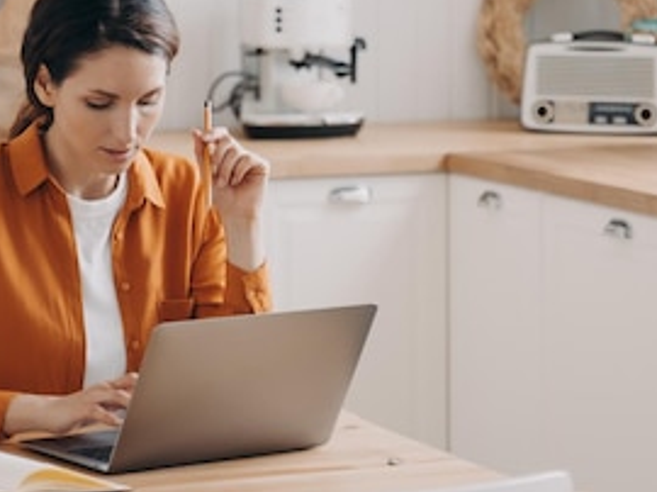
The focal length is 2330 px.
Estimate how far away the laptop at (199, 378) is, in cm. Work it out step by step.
Endpoints: (21, 444), (345, 403)
Real size ≈ 34.5 cm
Size in pixels = √((345 - 21)² + (444 - 403)²) = 327 px
Depth = focal length · real size / size in pixels = 2330 · 34.5 / 327 = 245.8 cm
